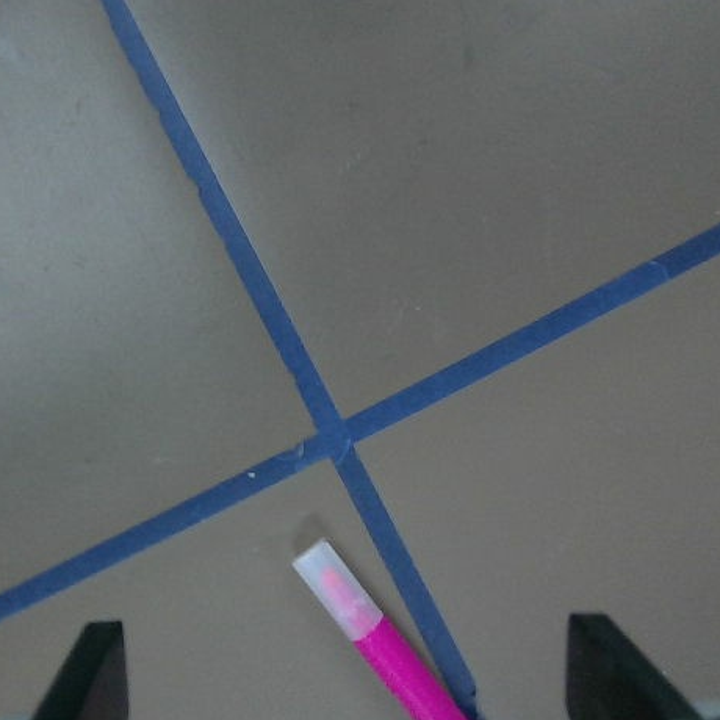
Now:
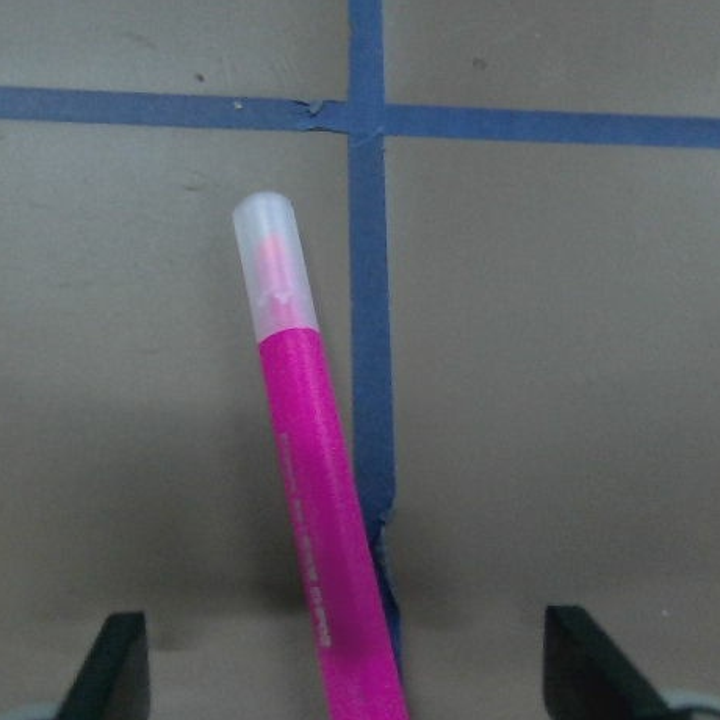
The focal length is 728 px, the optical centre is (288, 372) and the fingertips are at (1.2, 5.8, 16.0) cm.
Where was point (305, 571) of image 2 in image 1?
out of view
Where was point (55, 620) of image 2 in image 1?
out of view
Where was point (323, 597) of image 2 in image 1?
out of view
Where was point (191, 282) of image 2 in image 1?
[291, 616]
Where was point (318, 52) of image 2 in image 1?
[280, 406]
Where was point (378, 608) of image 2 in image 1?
out of view
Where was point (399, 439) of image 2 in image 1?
[462, 648]
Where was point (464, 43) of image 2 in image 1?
[371, 344]
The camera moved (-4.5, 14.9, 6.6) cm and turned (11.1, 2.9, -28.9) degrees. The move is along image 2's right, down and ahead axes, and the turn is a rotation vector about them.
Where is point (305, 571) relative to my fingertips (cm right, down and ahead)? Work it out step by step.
In image 1: out of view, so can't triangulate
Estimated depth ≈ 16.0 cm
Right of the camera = (x - centre x) * depth / focal length = (305 - 288) * 16.0 / 728 = 0.4 cm
Down from the camera = (y - centre y) * depth / focal length = (571 - 372) * 16.0 / 728 = 4.4 cm
Offset = (right, down, depth) - fingertips = (0.4, 4.4, 16.0) - (1.2, 5.8, 16.0) = (-0.8, -1.4, 0.0) cm
Would closing now pinch that exact spot? maybe
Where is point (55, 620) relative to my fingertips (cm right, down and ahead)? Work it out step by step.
In image 1: out of view, so can't triangulate
Estimated depth ≈ 16.5 cm
Right of the camera = (x - centre x) * depth / focal length = (55 - 288) * 16.5 / 728 = -5.3 cm
Down from the camera = (y - centre y) * depth / focal length = (620 - 372) * 16.5 / 728 = 5.6 cm
Offset = (right, down, depth) - fingertips = (-5.3, 5.6, 16.5) - (1.2, 5.8, 16.0) = (-6.5, -0.2, 0.5) cm
Would closing now pinch that exact spot? no
